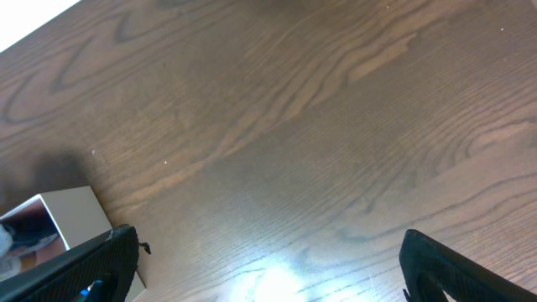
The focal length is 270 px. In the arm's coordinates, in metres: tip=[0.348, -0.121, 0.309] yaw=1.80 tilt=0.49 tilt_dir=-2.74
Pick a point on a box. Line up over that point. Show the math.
Box: at (71, 205)
Spot straight below the gripper: (286, 184)
Gap right in the picture ≈ -0.303 m
Gap up in the picture ≈ -0.029 m
Picture right, in the arm's axes = (cos(yaw), sin(yaw)) = (cos(1.80), sin(1.80)) = (-0.227, 0.974)
Picture up, in the arm's axes = (-sin(yaw), cos(yaw)) = (-0.974, -0.227)
Move = gap right * picture right + gap up * picture up = -0.303 * (-0.227, 0.974) + (-0.029) * (-0.974, -0.227) = (0.097, -0.289) m
New position = tip + move = (0.348, -0.121) + (0.097, -0.289) = (0.445, -0.410) m
Length of the move = sqrt(0.097^2 + (-0.289)^2) = 0.305 m
Lined up already (within 0.02 m)? 0.305 >= 0.02, so no
